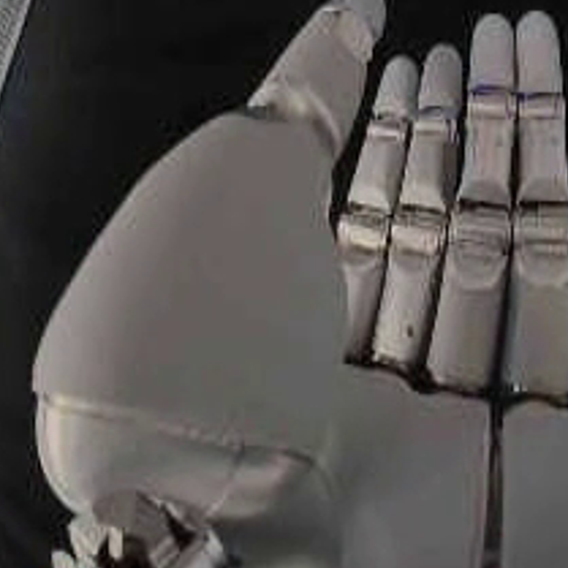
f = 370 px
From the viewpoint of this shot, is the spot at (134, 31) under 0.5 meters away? no
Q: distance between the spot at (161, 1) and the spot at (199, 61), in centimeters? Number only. 27.0
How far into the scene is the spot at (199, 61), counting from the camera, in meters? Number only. 0.786
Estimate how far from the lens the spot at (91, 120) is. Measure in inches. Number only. 36.4
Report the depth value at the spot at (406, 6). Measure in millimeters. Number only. 600
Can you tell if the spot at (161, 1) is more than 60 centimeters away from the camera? yes
